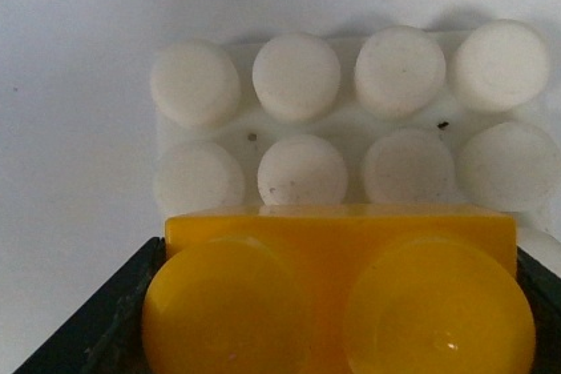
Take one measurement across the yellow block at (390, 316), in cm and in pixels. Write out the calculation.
Actual span ≈ 5.5 cm
Edges: (144, 316), (531, 316)
Span in pixels = 531 − 144 = 387 px
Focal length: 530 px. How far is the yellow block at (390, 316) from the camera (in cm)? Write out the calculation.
Distance from the camera = focal length × actual span ÷ span in pixels = 530 × 5.5 ÷ 387 = 7.5 cm
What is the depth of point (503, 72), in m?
0.16
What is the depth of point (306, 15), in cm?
18.9
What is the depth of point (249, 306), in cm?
7.4
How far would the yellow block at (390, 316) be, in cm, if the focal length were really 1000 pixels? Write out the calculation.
Distance from the camera = focal length × actual span ÷ span in pixels = 1000 × 5.5 ÷ 387 = 14.2 cm
